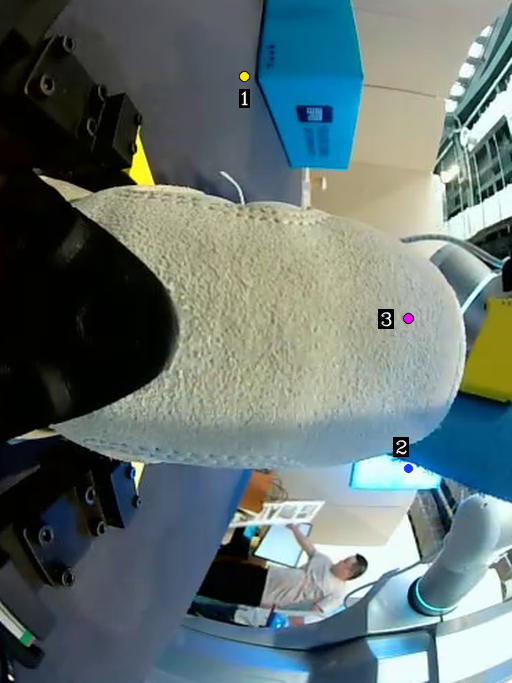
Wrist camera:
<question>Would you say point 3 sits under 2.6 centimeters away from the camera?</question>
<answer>no</answer>
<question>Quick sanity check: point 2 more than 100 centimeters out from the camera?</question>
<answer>yes</answer>
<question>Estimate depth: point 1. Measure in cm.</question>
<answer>23 centimeters</answer>
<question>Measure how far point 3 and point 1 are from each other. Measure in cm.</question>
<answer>34 centimeters</answer>
